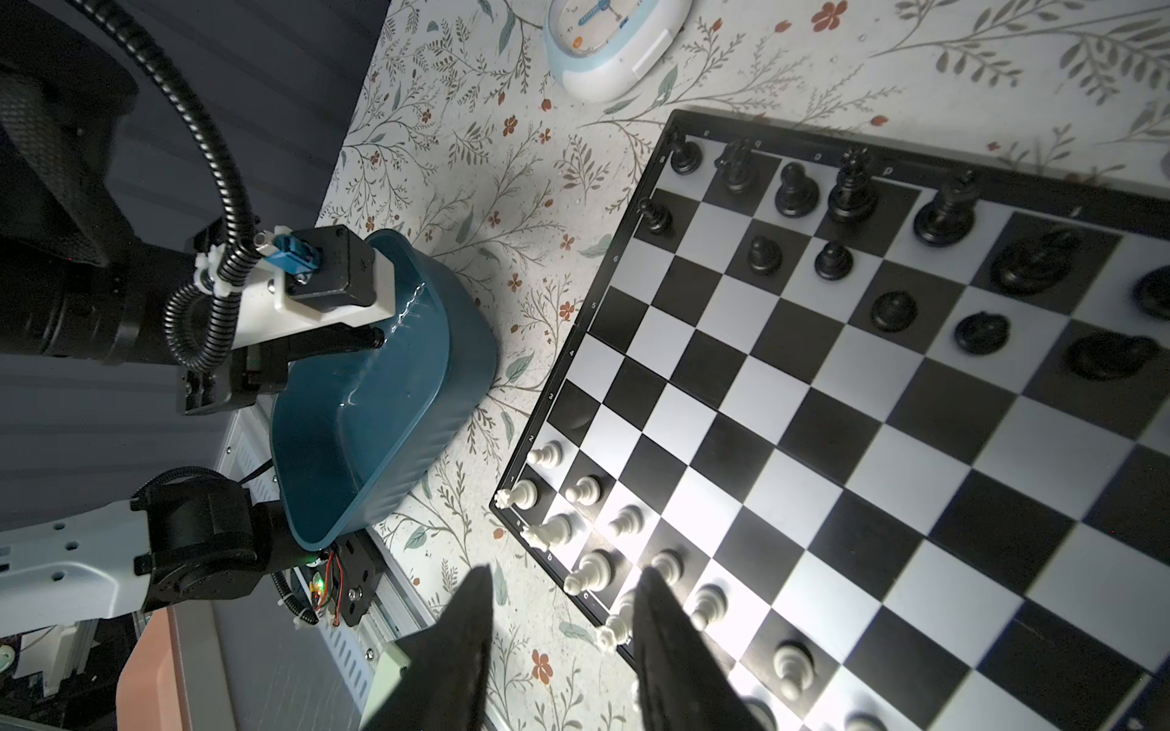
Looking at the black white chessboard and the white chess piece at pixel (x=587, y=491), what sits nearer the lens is the black white chessboard.
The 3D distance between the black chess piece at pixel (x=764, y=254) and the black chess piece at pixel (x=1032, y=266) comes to 0.094 meters.
